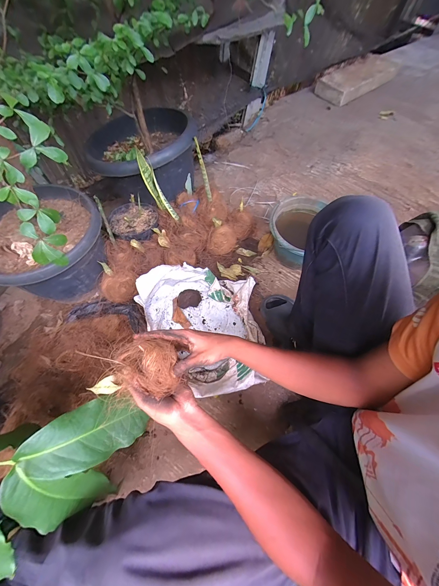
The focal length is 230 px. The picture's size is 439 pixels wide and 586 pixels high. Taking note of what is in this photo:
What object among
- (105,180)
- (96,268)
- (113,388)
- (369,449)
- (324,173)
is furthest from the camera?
(324,173)

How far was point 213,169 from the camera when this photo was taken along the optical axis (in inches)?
43.41

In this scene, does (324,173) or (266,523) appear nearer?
(266,523)

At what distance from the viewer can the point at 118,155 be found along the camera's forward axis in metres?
0.806

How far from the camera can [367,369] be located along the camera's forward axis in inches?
14.01

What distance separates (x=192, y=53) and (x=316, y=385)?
142.6 cm

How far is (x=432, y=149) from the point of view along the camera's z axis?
1.093 meters

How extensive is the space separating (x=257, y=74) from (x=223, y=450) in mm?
1541

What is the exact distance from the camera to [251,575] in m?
0.291

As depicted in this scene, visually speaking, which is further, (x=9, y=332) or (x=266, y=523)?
(x=9, y=332)

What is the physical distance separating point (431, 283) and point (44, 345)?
1.076m

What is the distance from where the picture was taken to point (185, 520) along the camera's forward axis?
0.302 meters

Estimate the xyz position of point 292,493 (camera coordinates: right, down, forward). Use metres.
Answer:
(0.101, 0.278, 0.312)

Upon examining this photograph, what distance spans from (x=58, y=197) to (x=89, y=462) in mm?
720

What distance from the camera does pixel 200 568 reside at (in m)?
0.274

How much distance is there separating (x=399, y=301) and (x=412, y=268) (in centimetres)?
34.2

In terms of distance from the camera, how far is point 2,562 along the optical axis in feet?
0.955

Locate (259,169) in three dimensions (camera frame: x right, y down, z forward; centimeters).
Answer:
(19.4, -60.3, 109.8)

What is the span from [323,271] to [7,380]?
2.884ft

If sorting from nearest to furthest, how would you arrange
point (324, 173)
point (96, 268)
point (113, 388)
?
point (113, 388) < point (96, 268) < point (324, 173)

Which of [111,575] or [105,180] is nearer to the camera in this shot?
[111,575]

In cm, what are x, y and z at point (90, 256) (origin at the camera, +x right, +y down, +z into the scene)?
(-36.6, -10.3, 63.8)

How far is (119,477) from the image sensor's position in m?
0.584
